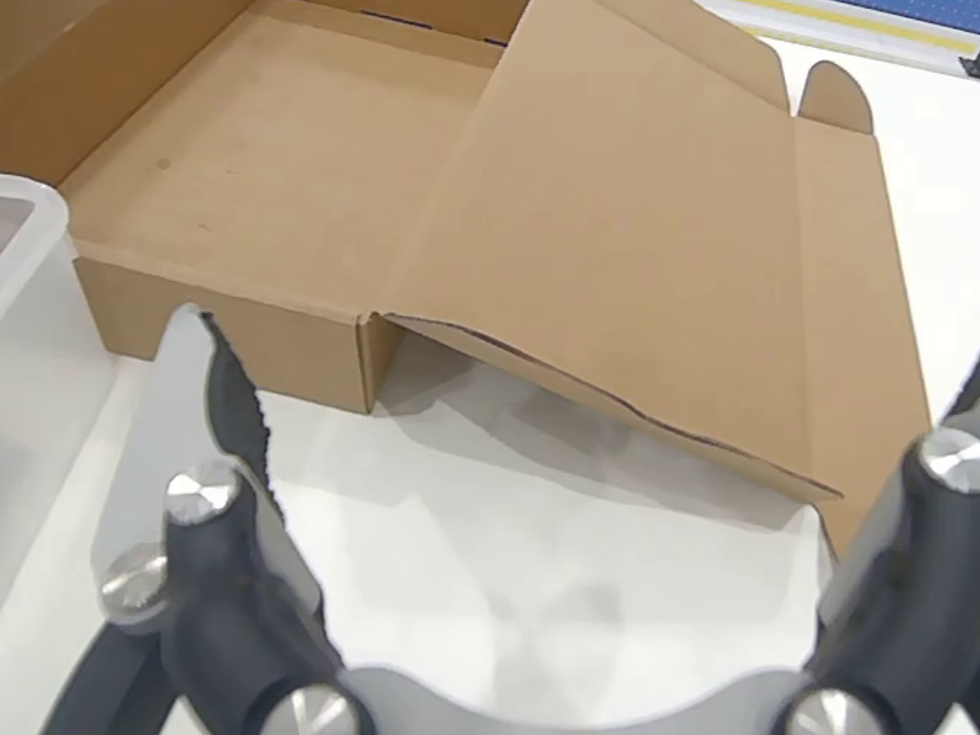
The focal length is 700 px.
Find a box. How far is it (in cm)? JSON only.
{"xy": [300, 130], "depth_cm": 41.7}
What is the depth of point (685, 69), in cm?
47.6
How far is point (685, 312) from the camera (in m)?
0.332
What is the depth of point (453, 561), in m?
0.269
